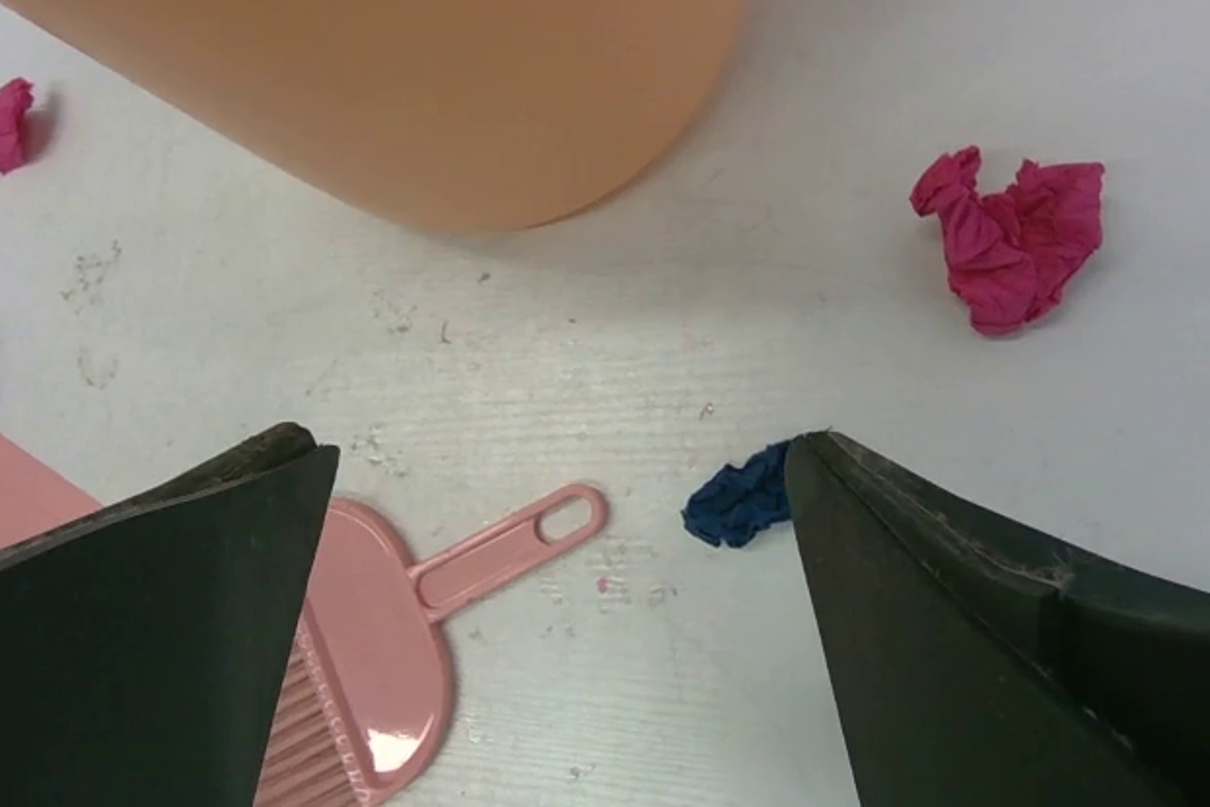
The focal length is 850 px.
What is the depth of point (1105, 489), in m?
0.276
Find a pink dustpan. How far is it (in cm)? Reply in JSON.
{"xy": [362, 714], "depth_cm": 32.4}
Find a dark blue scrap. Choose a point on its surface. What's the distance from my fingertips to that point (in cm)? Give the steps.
Where the fingertips would meet: pixel (554, 442), depth ≈ 14.9 cm
Dark blue scrap: pixel (740, 504), depth ≈ 28.9 cm
Forward = object depth - fingertip depth = 28.9 - 14.9 = 14.0 cm
Right of the fingertips ≈ 6.1 cm
Down from the fingertips ≈ 3.8 cm
Straight-line distance = √(forward² + right² + down²) = √(14.0² + 6.1² + 3.8²) = 15.7 cm
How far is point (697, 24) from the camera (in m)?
0.288
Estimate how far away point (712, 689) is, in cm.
29.5
